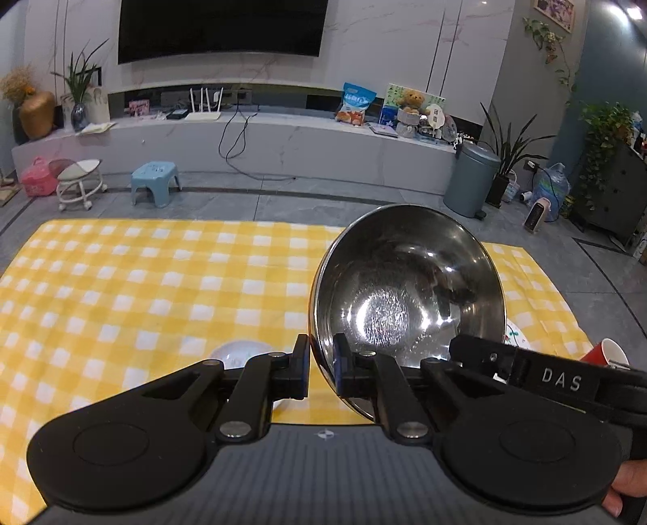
What depth does the camera see pixel (365, 175) at? Tell me briefly.
Answer:
Looks like 1.65 m.
What depth does the camera see pixel (371, 242) at? Tell me briefly.
Answer:
Looks like 0.18 m.
What depth does the camera see pixel (116, 76) at? Tell me briefly.
Answer:
Looks like 1.26 m.
What depth does the camera see pixel (578, 293) at? Tell me briefly.
Answer:
Looks like 1.23 m.
What depth does the camera see pixel (516, 160) at? Tell me briefly.
Answer:
Looks like 1.61 m.
